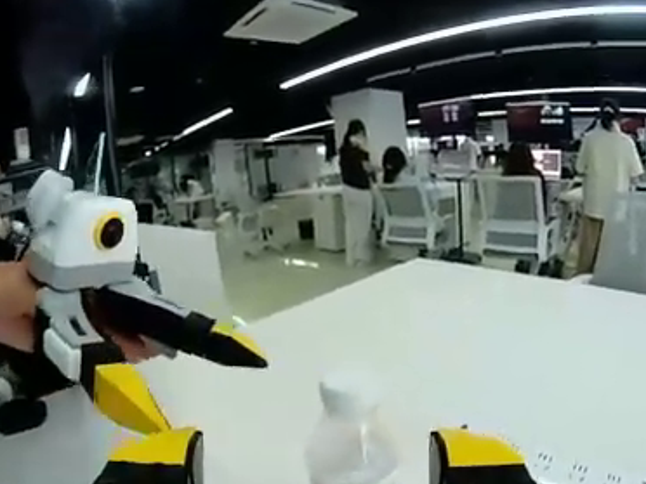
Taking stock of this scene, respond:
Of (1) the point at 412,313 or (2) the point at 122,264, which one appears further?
(1) the point at 412,313

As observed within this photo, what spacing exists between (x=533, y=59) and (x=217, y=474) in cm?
586.5

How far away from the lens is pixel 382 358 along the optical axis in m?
0.531

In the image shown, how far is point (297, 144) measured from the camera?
5411mm

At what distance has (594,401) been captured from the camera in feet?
1.084

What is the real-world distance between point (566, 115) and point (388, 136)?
320.9cm

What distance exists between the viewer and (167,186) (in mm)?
4891

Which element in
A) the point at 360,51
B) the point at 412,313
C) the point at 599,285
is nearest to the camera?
the point at 412,313

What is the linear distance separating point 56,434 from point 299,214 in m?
4.703

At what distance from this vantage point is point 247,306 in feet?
9.658

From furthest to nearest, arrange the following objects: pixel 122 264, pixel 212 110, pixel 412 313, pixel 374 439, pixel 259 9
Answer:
pixel 212 110 > pixel 259 9 > pixel 412 313 > pixel 122 264 > pixel 374 439

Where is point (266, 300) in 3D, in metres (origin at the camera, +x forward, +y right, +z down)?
(3.041, -0.473, 0.494)

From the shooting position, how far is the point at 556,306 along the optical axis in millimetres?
618

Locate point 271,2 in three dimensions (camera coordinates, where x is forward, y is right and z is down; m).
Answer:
(2.455, -0.381, -1.917)

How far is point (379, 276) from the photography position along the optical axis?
930 mm

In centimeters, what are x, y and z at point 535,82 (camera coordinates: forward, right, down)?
(435.2, 310.1, -238.0)

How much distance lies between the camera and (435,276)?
2.903 ft

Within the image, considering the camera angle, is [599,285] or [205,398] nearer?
[205,398]

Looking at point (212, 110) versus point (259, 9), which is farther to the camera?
point (212, 110)

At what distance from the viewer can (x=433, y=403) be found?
405 millimetres

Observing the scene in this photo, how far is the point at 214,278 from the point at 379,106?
4358 millimetres

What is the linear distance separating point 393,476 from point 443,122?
11.624 ft

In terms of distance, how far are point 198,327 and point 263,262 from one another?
4.110 m
